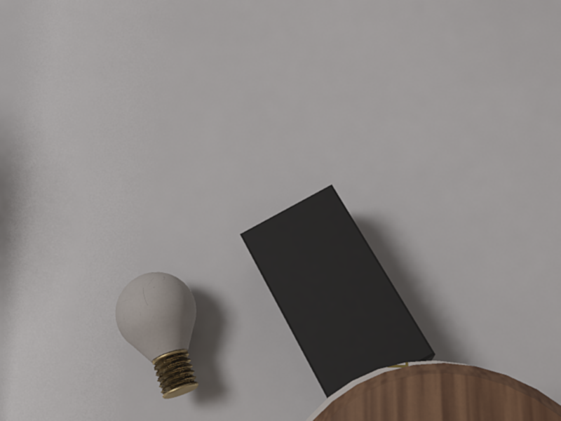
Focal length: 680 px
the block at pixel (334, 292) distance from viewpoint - 20.1 centimetres
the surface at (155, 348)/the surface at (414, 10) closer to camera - the surface at (155, 348)
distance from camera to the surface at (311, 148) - 24.8 centimetres
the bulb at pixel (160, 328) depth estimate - 21.0 centimetres
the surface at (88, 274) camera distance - 24.3 centimetres
